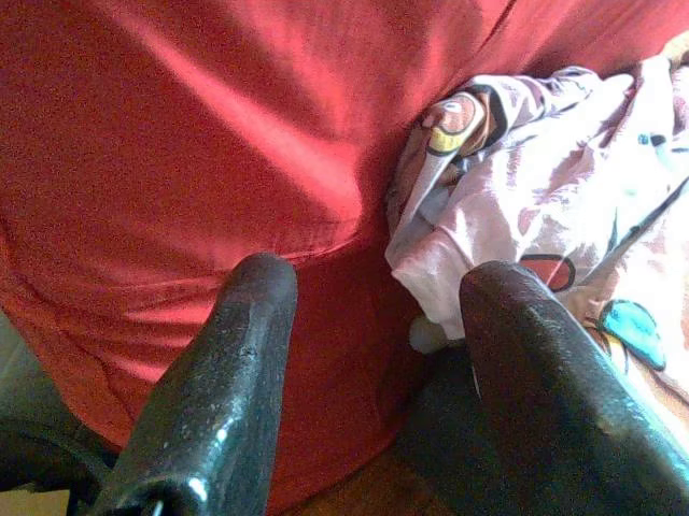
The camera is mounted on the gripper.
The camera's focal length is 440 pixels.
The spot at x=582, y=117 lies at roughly 36.4 centimeters from the camera.
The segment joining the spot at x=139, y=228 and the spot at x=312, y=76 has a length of 10.2 centimeters.
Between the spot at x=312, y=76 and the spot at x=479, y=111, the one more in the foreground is the spot at x=312, y=76.
